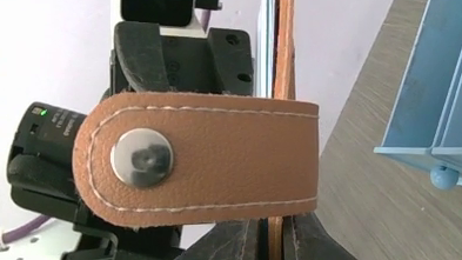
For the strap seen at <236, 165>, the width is 0.8 in.
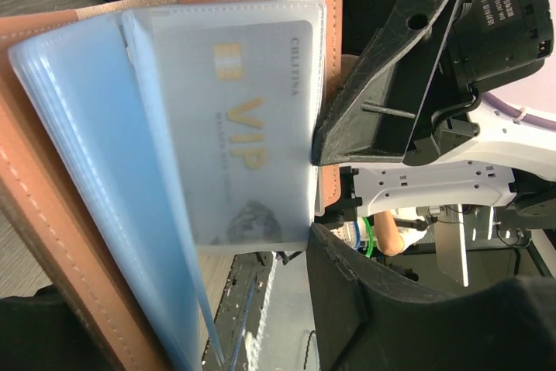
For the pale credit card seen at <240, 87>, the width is 1.8 in.
